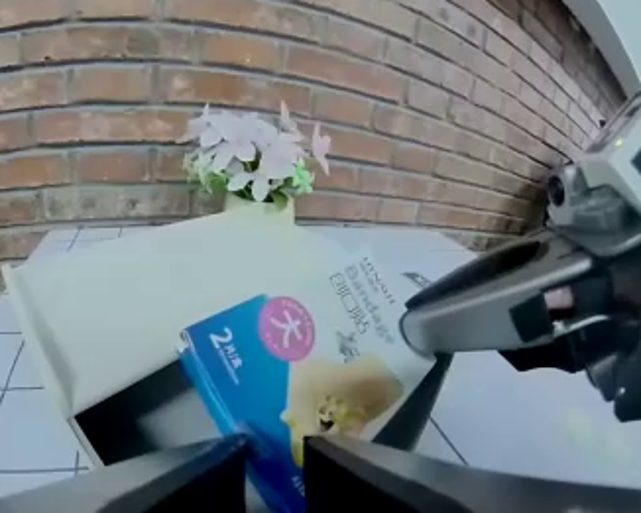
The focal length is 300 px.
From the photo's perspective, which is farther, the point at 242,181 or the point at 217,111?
the point at 217,111

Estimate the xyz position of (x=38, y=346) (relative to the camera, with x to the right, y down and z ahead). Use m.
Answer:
(-0.132, 0.040, 0.098)

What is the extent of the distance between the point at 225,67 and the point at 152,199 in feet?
0.747

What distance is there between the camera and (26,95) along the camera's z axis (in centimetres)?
26.7

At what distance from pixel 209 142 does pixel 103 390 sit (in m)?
0.288

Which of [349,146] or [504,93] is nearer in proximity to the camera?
[349,146]

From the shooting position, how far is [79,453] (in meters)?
0.120

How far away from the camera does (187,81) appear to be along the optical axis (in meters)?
0.371

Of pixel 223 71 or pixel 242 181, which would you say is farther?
pixel 223 71

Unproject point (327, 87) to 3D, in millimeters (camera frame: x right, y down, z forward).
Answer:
(18, -280, 468)

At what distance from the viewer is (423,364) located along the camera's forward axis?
16.2 centimetres

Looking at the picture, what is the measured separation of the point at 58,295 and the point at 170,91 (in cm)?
34.9

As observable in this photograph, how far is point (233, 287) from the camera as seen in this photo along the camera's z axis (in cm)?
20.1

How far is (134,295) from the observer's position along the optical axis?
0.539 ft

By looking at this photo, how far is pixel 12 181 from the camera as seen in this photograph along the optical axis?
298mm

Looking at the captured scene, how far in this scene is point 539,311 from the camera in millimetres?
120

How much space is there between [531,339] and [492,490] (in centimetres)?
9.1

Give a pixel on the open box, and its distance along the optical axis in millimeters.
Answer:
[132,407], 150 millimeters
